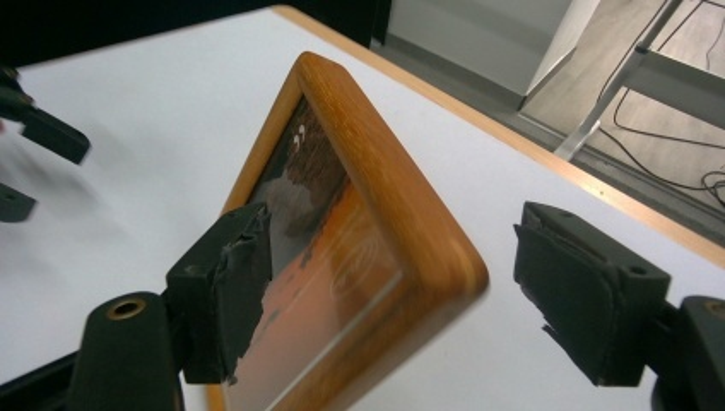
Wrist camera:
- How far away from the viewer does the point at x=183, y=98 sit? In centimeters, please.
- About 37.9 cm.
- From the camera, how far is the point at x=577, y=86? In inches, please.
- About 75.6 in.
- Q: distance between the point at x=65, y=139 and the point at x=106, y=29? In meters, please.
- About 0.535 m.
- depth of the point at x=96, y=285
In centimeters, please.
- About 24.2 cm.
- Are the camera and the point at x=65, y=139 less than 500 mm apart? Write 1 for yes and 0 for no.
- 1
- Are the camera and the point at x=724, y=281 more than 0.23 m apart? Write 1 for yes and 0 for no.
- 1
